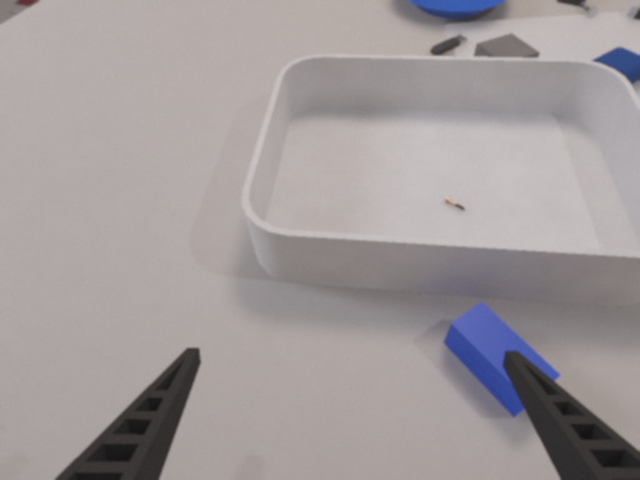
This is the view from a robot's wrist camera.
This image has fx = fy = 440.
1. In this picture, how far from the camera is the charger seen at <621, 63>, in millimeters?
420 mm
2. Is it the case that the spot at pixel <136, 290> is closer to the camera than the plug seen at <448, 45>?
yes
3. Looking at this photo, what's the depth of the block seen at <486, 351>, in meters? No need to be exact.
0.25 m
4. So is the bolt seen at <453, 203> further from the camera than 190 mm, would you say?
yes
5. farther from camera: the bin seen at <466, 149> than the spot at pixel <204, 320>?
yes
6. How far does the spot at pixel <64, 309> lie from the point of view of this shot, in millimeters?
306 mm
